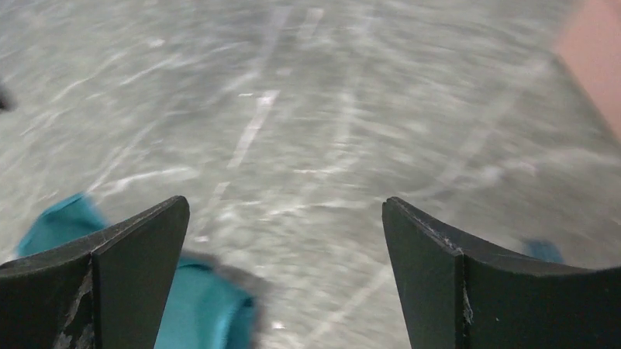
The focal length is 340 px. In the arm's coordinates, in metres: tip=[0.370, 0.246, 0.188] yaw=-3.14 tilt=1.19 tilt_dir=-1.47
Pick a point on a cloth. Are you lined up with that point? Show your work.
Cloth: at (208, 317)
Going straight down, the gripper lands at: (337, 237)
Error right in the image ≈ -0.105 m
Error up in the image ≈ -0.067 m
Image right, in the arm's axes = (cos(yaw), sin(yaw)) = (cos(-3.14), sin(-3.14)) = (-1.000, -0.002)
Image up, in the arm's axes = (-sin(yaw), cos(yaw)) = (0.002, -1.000)
Move = error right × image right + error up × image up = -0.105 × (-1.000, -0.002) + (-0.067) × (0.002, -1.000) = (0.105, 0.067) m
Goal = tip + move = (0.370, 0.246) + (0.105, 0.067) = (0.475, 0.313) m
Distance to move = √(0.105² + 0.067²) = 0.125 m
Lined up (within 0.02 m)? 0.125 ≥ 0.02, so no
